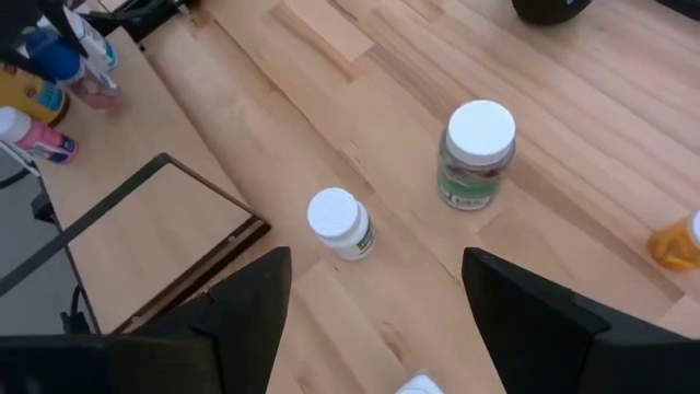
The z-distance from the camera to the point at <263, 164> is 17.5 inches.
The z-distance from the camera to the point at <225, 177> is 15.7 inches.
The z-distance from the camera to the point at <359, 101> is 17.6 inches.
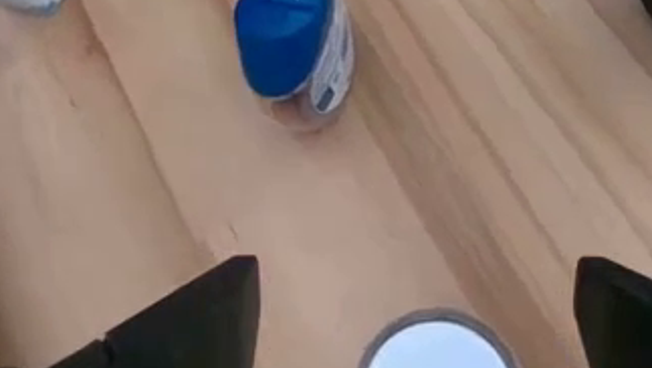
The z-distance from the camera to the point at <584, 148> is 13.4 inches.
The z-distance from the camera to the point at <507, 112> is 13.9 inches.
The z-distance from the camera to the point at <166, 239> is 14.5 inches.
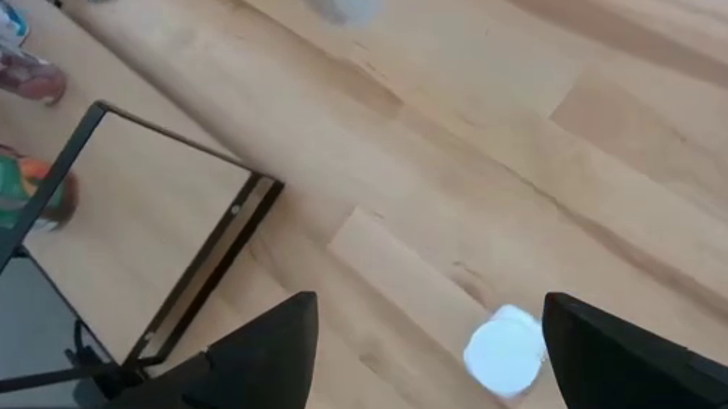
The z-distance from the camera to the point at <437, 262> is 13.9 inches.
The z-distance from the camera to the point at <92, 150> is 17.9 inches.
The z-distance from the camera to the point at <392, 33> is 16.1 inches.
